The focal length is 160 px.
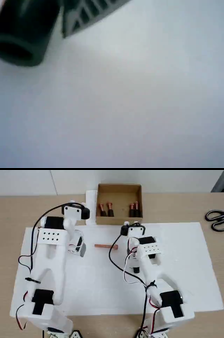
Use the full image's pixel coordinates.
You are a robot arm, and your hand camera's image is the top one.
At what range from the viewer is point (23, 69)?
0.14m

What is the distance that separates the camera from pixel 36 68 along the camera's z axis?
0.464ft

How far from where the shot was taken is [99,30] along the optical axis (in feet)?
0.42

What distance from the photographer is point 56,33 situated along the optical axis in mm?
131

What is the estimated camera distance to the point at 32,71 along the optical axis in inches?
5.63

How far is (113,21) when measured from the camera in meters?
0.13

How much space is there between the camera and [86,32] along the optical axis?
5.09 inches

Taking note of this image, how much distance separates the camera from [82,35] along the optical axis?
131mm

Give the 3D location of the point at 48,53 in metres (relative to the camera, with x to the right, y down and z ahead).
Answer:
(-0.058, -0.027, 0.136)

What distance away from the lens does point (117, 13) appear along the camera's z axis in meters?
0.12
